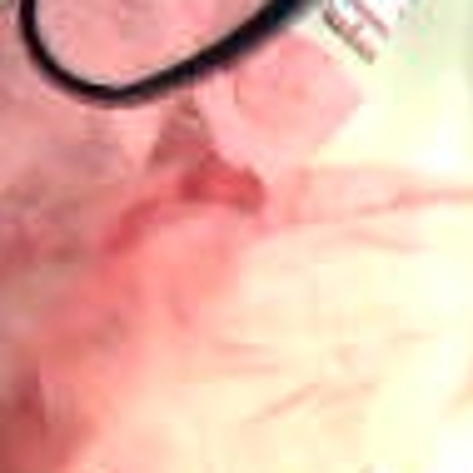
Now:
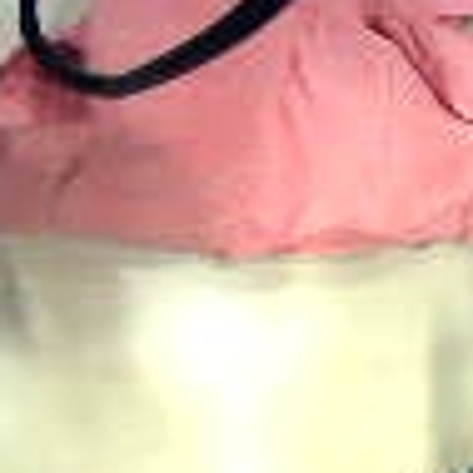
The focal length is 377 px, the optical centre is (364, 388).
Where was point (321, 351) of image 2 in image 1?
out of view
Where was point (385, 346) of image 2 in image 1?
out of view
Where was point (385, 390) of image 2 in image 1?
out of view
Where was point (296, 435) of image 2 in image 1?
out of view
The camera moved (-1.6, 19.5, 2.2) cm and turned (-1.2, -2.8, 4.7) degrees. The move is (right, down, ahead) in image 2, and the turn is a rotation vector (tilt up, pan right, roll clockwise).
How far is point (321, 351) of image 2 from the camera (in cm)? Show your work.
In image 1: out of view, so can't triangulate
Estimated depth ≈ 25.9 cm
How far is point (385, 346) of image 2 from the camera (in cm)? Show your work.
In image 1: out of view, so can't triangulate
Estimated depth ≈ 29.6 cm
